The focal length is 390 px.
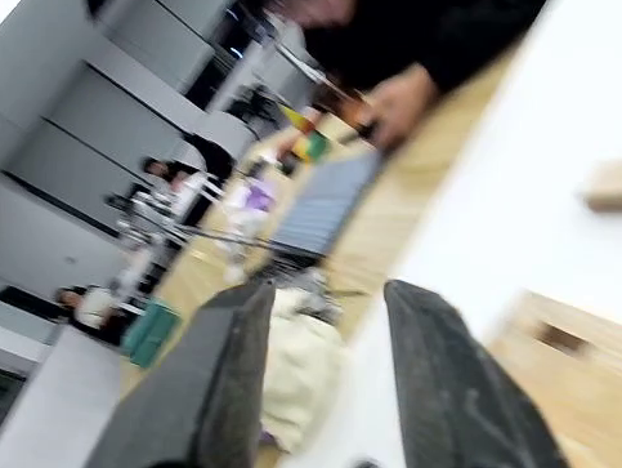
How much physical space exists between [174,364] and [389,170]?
2.108 feet

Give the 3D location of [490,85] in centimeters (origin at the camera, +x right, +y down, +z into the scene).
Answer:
(26.3, -21.7, 58.1)

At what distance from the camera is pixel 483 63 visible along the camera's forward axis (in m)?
0.631

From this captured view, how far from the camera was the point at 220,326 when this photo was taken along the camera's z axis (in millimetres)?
70

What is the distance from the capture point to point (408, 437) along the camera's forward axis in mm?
70

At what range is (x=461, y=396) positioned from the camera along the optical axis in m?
0.058

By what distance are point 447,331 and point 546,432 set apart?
0.068 feet

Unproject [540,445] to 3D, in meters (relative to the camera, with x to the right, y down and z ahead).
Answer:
(0.031, 0.029, 0.051)

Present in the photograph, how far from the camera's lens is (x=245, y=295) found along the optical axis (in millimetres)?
81

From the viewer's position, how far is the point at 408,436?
0.070 meters

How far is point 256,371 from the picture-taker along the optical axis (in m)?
0.076

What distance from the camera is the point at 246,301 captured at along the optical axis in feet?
0.259

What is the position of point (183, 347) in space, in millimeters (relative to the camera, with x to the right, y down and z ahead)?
(-22, 20, 67)

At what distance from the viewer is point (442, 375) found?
0.200 feet
